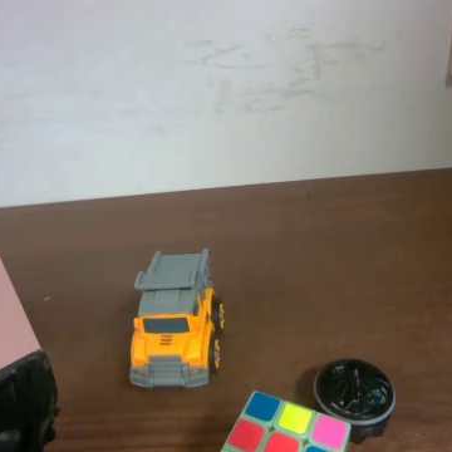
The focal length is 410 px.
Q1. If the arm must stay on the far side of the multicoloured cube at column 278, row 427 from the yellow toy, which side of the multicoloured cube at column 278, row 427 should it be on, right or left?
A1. right

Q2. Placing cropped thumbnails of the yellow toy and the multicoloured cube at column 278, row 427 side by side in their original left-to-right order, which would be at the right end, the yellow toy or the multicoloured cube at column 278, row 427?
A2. the multicoloured cube

